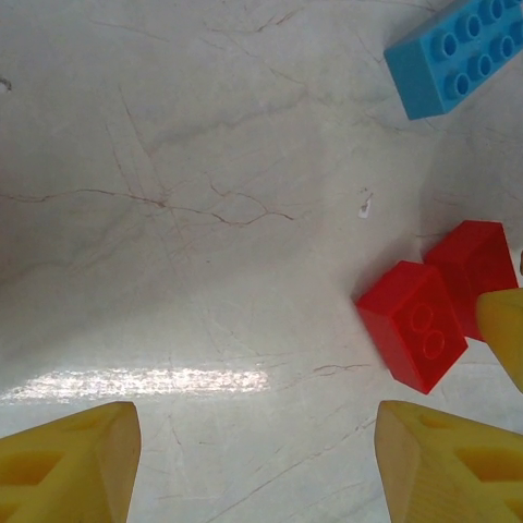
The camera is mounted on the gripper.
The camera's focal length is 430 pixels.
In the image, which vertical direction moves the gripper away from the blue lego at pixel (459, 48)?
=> down
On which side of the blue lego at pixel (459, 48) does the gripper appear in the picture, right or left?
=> left
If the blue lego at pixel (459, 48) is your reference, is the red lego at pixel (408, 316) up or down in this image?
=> down
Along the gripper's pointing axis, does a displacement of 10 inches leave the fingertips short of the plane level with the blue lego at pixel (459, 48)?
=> Nope.
